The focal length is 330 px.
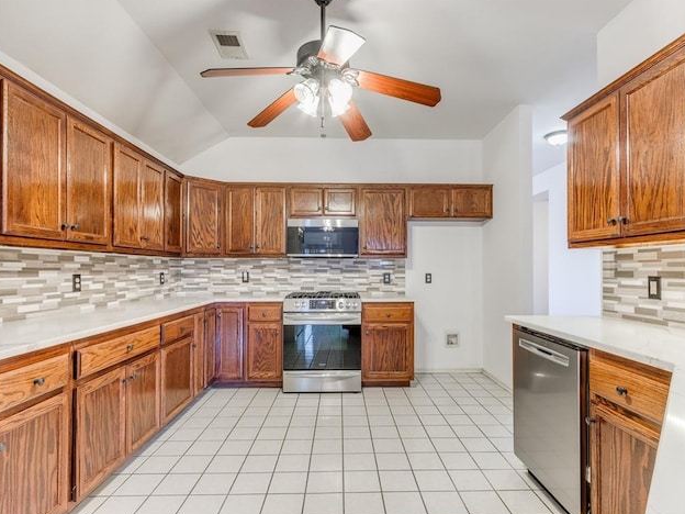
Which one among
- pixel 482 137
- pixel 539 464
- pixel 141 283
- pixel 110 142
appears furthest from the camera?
pixel 482 137

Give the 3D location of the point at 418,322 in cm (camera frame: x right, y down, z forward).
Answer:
(87, 74, 374)

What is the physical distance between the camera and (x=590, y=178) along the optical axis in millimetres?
1781

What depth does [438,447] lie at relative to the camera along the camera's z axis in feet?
7.10

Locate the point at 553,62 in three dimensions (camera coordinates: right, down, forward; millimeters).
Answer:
(1518, -1399, 2355)

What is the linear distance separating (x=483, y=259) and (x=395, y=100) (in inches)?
77.3

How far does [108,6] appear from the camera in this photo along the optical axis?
175 centimetres

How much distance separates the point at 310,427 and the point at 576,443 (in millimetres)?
1668

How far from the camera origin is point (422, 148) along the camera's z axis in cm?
380

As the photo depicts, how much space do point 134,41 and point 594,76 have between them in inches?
128

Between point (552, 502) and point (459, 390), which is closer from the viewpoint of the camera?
point (552, 502)

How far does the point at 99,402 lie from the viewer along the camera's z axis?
1.69 metres

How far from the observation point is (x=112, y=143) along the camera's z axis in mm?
2232

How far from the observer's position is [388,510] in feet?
5.32

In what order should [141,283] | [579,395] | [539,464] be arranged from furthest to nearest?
[141,283]
[539,464]
[579,395]

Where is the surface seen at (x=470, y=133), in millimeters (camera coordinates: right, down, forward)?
(1404, -1355, 3604)

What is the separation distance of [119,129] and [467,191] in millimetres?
3236

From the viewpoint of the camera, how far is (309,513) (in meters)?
1.60

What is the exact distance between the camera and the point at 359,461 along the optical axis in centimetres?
201

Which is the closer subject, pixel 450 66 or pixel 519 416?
pixel 519 416

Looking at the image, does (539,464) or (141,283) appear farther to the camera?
(141,283)

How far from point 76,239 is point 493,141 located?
367cm

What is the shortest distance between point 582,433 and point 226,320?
2775 millimetres
